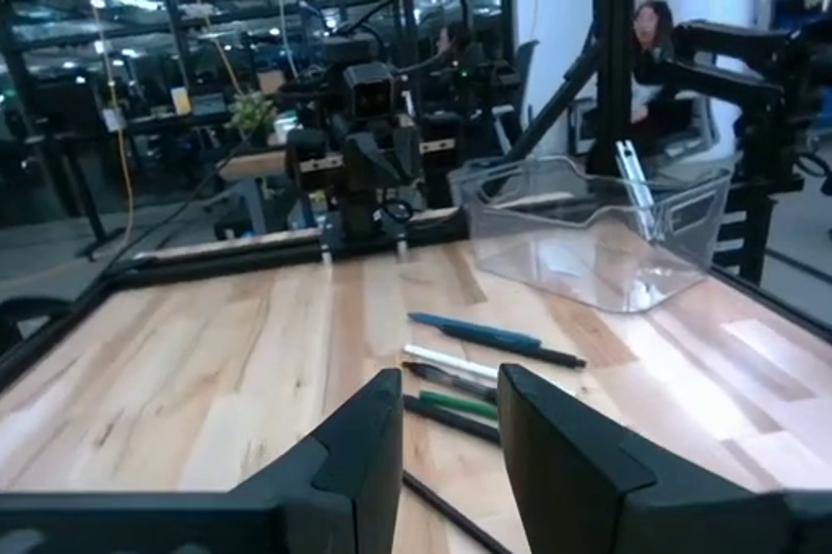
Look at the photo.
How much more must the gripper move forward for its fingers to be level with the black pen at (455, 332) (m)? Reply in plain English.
Looking down the gripper's axis, the fingertips are behind the black pen at (455, 332) by 0.359 meters.

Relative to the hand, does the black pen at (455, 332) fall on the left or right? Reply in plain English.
Measured against the claw, the black pen at (455, 332) lies right.

